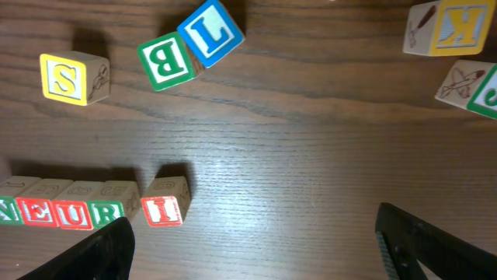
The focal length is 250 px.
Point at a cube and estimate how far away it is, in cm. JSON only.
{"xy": [74, 70], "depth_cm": 16.4}
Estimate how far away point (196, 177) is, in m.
0.226
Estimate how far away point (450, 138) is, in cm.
20.1
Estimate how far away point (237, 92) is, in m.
0.195
